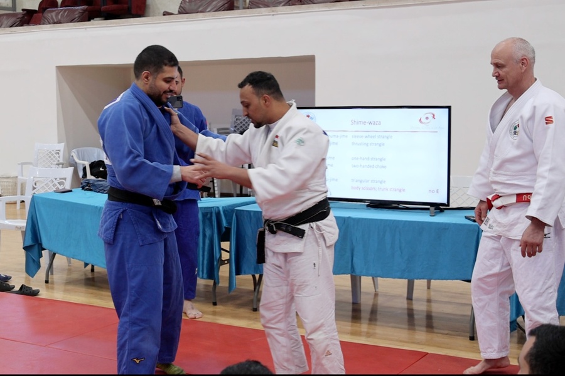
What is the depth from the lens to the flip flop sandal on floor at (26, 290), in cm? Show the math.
Opposite edges: (8, 291), (37, 295)
Physical span across the line of sight ~ 21.3 cm
Span in the image = sqrt((37 - 8)**2 + (295 - 291)**2) = 29 px
Focal length ~ 670 px
Depth = focal length * physical span / span in the image = 670 * 21.3 / 29 = 492.1 cm
